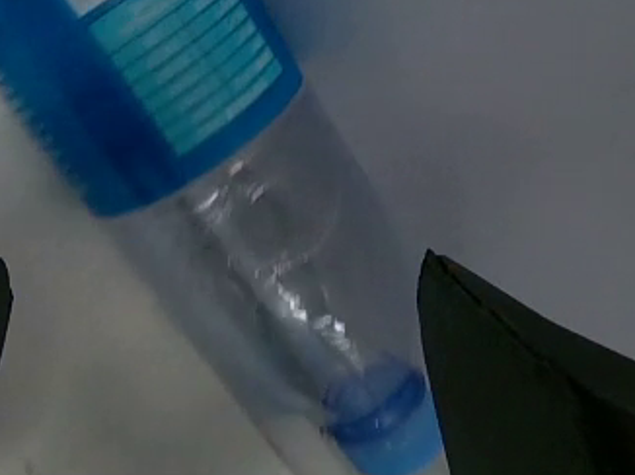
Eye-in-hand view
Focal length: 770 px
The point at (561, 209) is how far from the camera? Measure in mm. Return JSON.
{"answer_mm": 179}
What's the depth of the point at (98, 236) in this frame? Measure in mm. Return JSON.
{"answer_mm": 197}
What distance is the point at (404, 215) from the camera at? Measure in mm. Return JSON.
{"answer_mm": 221}
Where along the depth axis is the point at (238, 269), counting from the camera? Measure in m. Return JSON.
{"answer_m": 0.213}
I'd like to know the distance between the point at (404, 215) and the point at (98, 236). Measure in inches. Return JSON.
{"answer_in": 3.4}
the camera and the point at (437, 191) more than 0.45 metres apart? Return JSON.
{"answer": false}
